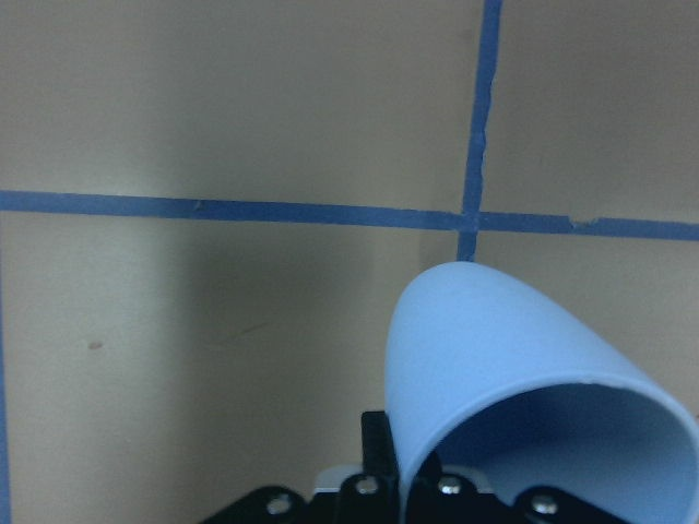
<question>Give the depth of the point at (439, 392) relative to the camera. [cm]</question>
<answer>Close to 12.9 centimetres.</answer>
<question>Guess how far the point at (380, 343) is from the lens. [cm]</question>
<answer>Maybe 27.4 centimetres.</answer>
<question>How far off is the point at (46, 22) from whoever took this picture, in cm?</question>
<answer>Somewhere near 23.4 centimetres.</answer>
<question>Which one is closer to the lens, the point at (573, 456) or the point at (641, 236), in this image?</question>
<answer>Pretty sure it's the point at (573, 456).</answer>
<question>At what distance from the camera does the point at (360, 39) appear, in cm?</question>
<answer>24.6 centimetres from the camera.</answer>
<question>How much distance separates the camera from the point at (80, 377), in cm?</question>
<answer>26.4 centimetres.</answer>
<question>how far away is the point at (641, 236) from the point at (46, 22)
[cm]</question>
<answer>approx 31.7 centimetres</answer>
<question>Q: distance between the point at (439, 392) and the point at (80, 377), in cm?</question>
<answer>My estimate is 21.4 centimetres.</answer>
